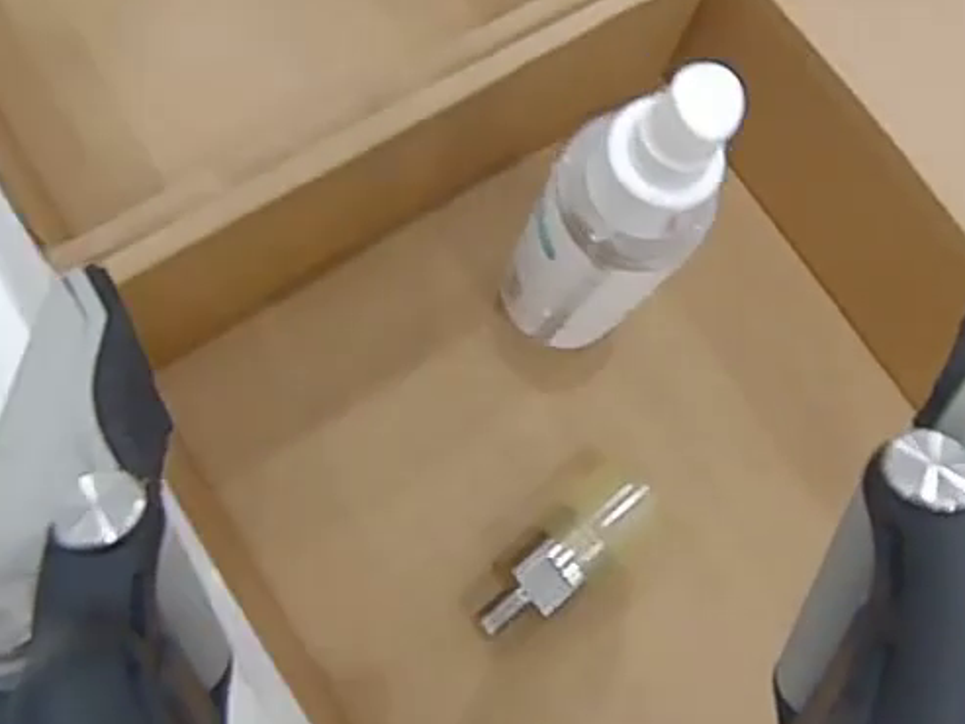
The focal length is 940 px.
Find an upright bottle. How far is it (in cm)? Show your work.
Pixel: (619, 216)
Opposite edges: (552, 164), (704, 241)
Apparent size = √((704 - 552)² + (241 - 164)²) = 170 px
Actual size ≈ 4.1 cm
Distance from the camera = focal length · actual size / apparent size = 940 · 4.1 / 170 = 22.7 cm
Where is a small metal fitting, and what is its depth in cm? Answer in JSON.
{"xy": [562, 572], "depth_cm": 26.1}
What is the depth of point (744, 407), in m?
0.306
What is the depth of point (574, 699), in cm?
27.0
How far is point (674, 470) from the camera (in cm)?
29.6
